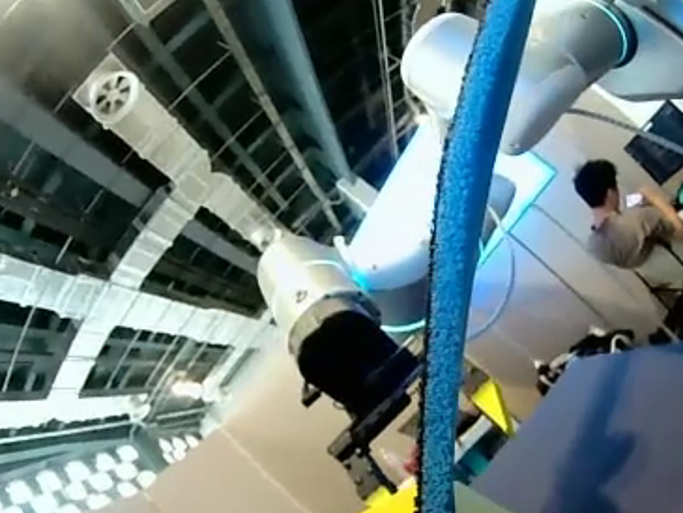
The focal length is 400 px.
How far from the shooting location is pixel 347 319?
27.9 cm

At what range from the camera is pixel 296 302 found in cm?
38.6

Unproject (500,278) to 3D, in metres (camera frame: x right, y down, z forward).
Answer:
(0.878, 0.106, 2.076)

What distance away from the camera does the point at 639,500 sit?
0.284 metres

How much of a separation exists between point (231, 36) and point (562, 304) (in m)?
4.791

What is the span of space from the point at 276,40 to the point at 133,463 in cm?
677.7

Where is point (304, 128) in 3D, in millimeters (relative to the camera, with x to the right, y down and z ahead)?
(-686, -2106, 6294)

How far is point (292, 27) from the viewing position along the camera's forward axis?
4.278 metres

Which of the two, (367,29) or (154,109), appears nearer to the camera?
(154,109)

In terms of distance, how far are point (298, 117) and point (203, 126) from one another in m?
1.632

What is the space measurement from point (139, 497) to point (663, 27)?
2942 mm

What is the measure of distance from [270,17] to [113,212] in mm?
3027

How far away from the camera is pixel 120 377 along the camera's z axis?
608.6cm

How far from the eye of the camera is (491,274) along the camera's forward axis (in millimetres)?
2093

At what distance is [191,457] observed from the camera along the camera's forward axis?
2327 millimetres

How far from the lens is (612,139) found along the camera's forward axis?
2.069 meters

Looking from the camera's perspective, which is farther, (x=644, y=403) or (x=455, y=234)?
(x=644, y=403)

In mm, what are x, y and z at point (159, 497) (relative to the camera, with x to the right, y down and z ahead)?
(-1265, 1403, 2005)

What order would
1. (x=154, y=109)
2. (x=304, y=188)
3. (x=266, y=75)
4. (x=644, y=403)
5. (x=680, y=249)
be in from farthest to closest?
(x=304, y=188), (x=266, y=75), (x=154, y=109), (x=680, y=249), (x=644, y=403)

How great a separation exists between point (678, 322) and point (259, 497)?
2896mm

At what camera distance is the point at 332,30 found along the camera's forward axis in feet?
16.343

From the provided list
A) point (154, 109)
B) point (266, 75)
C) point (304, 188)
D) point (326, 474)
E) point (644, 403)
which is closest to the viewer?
point (644, 403)
